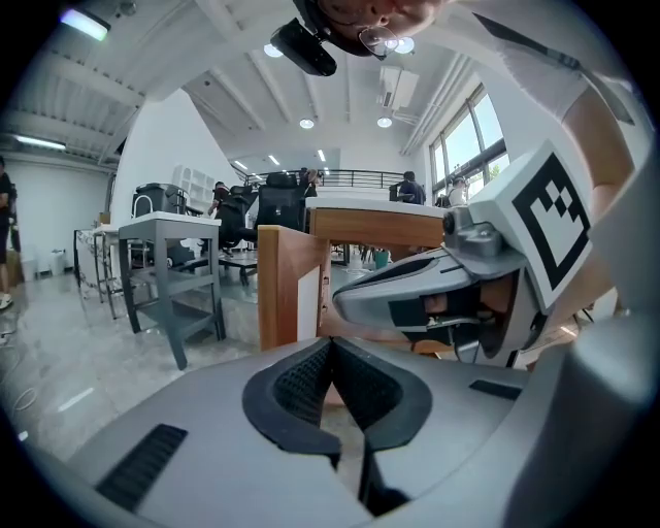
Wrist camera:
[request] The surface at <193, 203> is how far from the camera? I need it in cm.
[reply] It's roughly 265.8 cm from the lens.
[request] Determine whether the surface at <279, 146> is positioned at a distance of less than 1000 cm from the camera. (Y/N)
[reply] Y
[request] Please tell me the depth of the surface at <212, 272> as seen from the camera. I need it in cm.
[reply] Its depth is about 81.9 cm.
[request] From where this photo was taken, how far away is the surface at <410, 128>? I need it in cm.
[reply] 522.7 cm or so.
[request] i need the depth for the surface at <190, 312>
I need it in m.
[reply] I'd say 0.818 m.
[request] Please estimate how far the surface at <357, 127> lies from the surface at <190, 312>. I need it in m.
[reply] Somewhere around 8.482 m.
